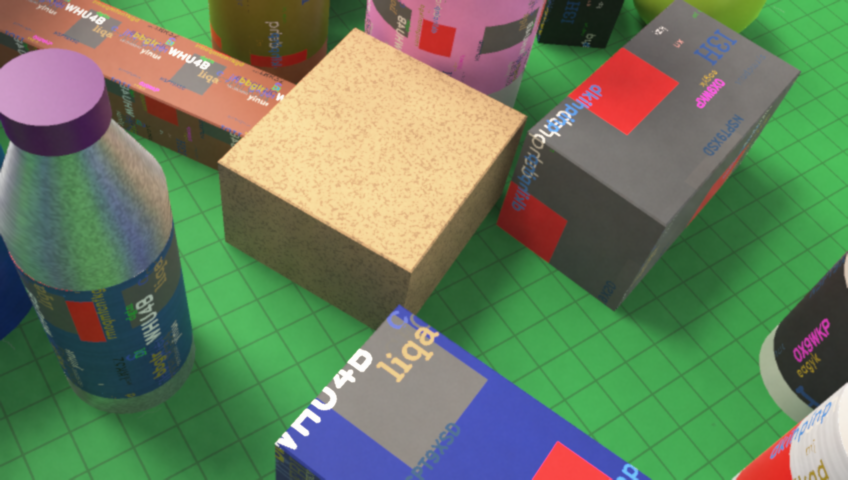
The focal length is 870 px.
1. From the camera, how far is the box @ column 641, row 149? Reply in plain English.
Roughly 389 mm.
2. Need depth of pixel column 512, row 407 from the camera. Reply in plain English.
I'd estimate 315 mm.
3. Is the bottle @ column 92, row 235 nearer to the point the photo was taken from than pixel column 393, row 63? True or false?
true
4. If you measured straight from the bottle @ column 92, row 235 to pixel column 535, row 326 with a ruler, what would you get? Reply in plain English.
It's about 217 mm.
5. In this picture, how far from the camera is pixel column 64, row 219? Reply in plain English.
Roughly 262 mm.
